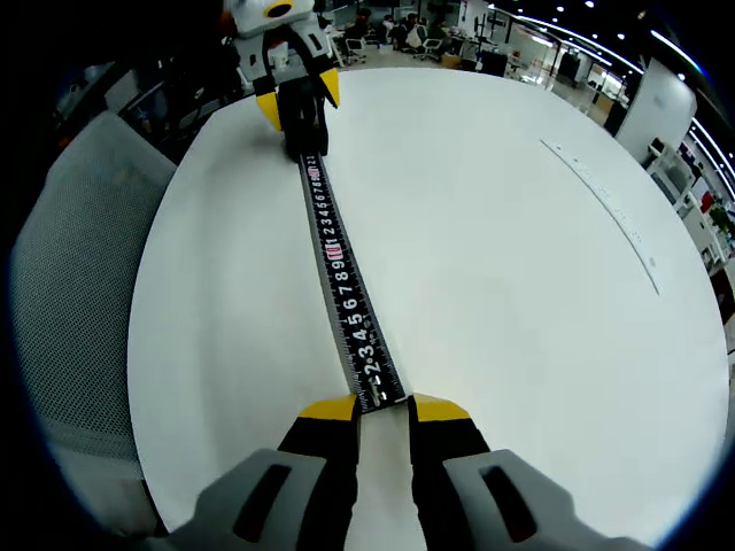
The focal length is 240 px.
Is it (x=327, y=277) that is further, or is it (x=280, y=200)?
(x=280, y=200)

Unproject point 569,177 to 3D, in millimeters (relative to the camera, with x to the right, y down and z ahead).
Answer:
(269, -146, 237)

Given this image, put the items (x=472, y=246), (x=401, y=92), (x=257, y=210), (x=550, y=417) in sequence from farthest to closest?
(x=401, y=92) → (x=257, y=210) → (x=472, y=246) → (x=550, y=417)

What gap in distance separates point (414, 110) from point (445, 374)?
35.4 cm

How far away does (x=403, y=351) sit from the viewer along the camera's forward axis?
141 millimetres

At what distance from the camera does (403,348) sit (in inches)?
5.58

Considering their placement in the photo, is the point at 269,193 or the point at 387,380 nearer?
the point at 387,380

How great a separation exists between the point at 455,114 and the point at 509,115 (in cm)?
13.5

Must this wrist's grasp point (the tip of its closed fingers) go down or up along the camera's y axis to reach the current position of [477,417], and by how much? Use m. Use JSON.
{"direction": "down", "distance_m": 0.018}

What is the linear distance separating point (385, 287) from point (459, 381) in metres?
0.077

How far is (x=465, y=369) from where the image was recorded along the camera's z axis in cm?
13.4

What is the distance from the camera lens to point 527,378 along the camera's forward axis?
0.128m

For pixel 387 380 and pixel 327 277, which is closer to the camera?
pixel 387 380

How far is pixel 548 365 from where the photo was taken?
0.430 feet

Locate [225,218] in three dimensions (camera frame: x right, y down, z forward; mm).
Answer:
(-145, -61, 198)

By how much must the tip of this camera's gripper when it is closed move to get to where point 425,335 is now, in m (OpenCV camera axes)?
(0.026, -0.029, 0.020)

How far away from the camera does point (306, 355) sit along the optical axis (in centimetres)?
14.0

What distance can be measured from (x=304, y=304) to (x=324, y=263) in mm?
30

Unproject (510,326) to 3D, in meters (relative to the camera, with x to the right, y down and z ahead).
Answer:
(0.091, 0.030, 0.146)

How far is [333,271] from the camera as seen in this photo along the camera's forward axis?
156 millimetres

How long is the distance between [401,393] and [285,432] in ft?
0.240

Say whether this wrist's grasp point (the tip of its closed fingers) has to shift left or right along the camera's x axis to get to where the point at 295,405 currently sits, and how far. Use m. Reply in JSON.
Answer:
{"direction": "left", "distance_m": 0.051}

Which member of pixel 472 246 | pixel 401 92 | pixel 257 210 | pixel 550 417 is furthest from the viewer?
pixel 401 92

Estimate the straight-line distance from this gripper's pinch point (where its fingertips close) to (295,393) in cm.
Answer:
5.2

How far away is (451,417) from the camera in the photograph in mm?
82

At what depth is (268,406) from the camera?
12.3cm

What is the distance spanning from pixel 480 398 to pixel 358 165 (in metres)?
0.227
